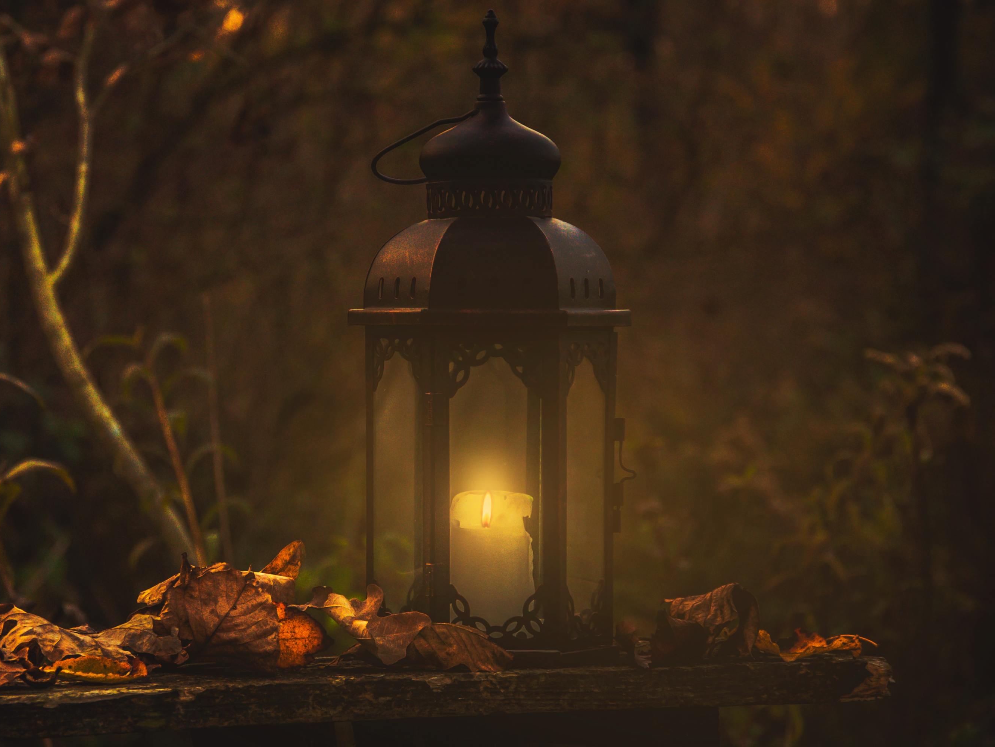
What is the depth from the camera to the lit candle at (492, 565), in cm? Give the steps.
Edge pixels: (492, 489), (492, 625)
Actual size parallel to the image plane ~ 11.4 cm
Apparent size = 625 - 489 = 136 px
Focal length ~ 3990 px
Depth = focal length * actual size / apparent size = 3990 * 11.4 / 136 = 334.5 cm
